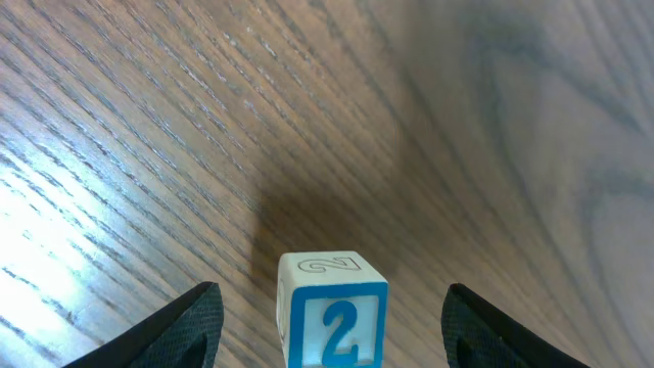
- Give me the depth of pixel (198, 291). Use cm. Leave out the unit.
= 8.5
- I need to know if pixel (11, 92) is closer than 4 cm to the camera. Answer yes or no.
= No
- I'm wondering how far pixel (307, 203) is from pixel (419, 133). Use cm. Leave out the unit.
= 5.3
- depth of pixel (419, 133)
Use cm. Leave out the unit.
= 13.2
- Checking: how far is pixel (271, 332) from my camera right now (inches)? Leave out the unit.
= 4.9
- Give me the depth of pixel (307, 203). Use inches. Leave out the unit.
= 4.9
